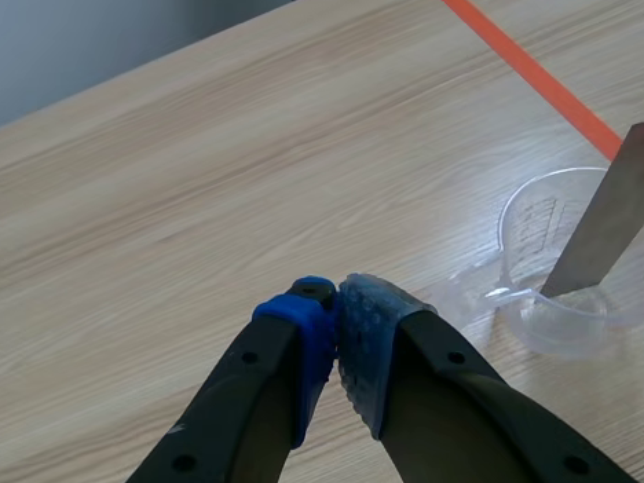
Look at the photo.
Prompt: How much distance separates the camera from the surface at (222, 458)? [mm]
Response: 68

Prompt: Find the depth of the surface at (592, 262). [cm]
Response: 32.0

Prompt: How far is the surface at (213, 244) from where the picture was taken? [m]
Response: 0.436

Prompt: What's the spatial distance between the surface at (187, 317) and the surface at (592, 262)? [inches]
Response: 10.7

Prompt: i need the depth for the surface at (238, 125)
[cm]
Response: 51.3

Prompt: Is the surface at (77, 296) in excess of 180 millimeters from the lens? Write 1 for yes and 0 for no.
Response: 1

